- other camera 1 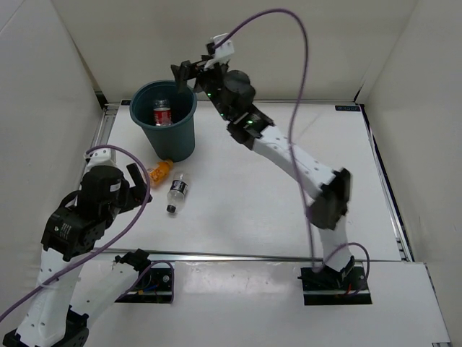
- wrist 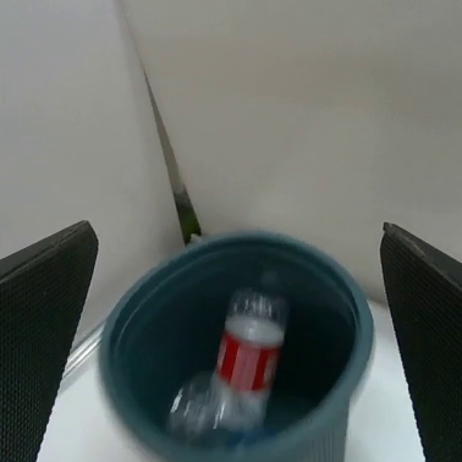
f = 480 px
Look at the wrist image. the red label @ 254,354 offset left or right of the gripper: Right 0.4 cm
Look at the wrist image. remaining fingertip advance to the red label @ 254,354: 8.1 cm
